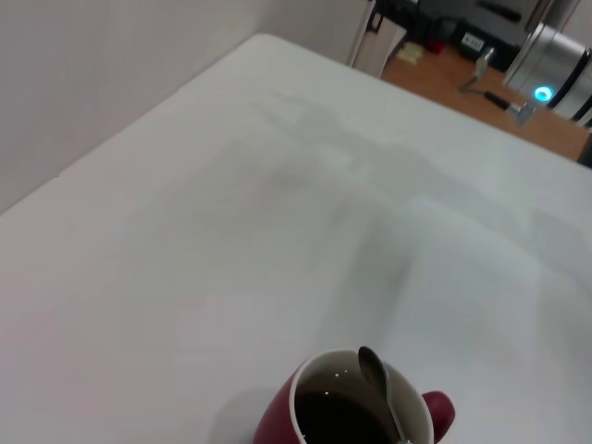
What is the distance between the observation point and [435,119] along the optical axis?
738mm

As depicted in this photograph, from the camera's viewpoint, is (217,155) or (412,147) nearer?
(217,155)

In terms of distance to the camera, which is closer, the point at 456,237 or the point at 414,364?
the point at 414,364

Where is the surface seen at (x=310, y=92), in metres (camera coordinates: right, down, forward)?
(0.026, -0.167, 0.711)

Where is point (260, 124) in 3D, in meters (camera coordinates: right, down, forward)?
(-0.033, -0.112, 0.628)

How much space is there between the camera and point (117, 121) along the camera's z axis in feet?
1.76

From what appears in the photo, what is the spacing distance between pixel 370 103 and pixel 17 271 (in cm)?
47.8

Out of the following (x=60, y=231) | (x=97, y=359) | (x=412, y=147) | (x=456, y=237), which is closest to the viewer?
(x=97, y=359)

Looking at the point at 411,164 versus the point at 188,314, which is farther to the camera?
the point at 411,164

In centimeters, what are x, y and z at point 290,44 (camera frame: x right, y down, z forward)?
(0.1, -25.3, 79.5)

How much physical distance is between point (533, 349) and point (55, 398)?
36.9cm

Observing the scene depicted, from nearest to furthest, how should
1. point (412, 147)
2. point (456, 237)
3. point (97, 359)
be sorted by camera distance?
point (97, 359) → point (456, 237) → point (412, 147)

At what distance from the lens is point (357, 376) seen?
0.33 meters

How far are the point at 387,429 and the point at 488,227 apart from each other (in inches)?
12.90

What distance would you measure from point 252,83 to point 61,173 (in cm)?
28.0

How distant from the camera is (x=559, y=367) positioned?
468mm

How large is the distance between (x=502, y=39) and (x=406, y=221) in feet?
0.77

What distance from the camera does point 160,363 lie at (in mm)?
381

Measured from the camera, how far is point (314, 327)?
0.43 meters

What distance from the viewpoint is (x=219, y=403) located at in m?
0.37

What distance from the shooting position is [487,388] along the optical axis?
0.43 m

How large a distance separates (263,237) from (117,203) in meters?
0.13

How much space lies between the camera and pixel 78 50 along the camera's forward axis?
428mm
